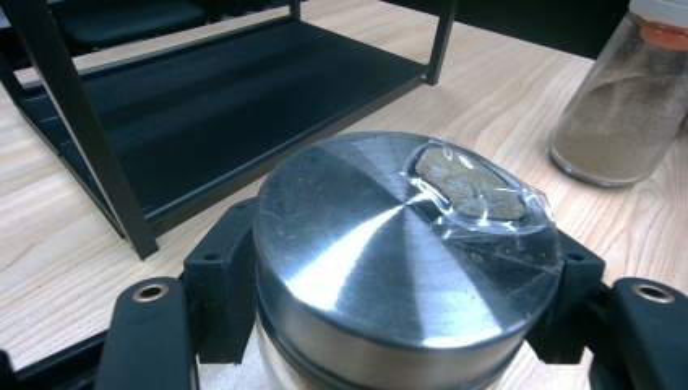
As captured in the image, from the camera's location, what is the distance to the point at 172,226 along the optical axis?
0.20m

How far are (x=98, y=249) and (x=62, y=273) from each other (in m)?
0.02

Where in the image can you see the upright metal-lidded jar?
(406, 260)

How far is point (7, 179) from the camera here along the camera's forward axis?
229 millimetres

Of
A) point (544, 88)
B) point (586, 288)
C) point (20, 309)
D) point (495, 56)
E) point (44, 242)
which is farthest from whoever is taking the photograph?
point (495, 56)

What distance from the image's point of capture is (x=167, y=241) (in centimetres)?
19.7

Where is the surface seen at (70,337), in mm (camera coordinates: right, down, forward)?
(-123, 63, 157)

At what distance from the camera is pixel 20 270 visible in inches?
7.10

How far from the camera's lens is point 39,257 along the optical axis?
0.613 feet

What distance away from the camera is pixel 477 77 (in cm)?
37.3

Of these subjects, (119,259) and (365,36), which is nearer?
(119,259)

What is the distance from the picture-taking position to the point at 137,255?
0.622 ft

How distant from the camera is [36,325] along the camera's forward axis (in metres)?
0.16

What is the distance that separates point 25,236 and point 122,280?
0.236 ft

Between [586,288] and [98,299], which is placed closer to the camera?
[586,288]

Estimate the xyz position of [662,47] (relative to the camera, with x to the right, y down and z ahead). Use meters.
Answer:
(0.180, -0.083, 0.199)

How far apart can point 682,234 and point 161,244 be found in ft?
1.02

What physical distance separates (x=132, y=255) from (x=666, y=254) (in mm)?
304
